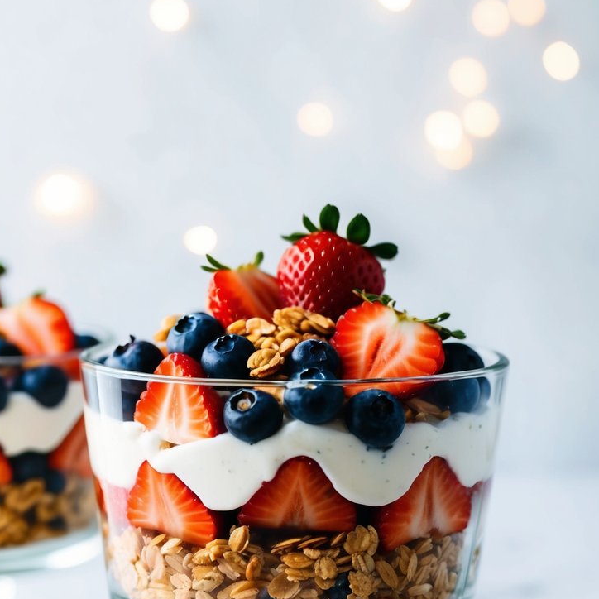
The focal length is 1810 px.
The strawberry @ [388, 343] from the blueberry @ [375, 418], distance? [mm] 31 millimeters
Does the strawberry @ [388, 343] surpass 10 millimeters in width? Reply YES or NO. YES
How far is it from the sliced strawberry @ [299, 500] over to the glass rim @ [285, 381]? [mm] 33 millimeters
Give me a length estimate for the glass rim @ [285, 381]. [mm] 122 millimeters
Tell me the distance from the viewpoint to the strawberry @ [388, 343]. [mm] 518 millimeters
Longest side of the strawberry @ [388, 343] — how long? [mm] 37 millimeters
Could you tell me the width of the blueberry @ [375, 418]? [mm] 17 millimeters
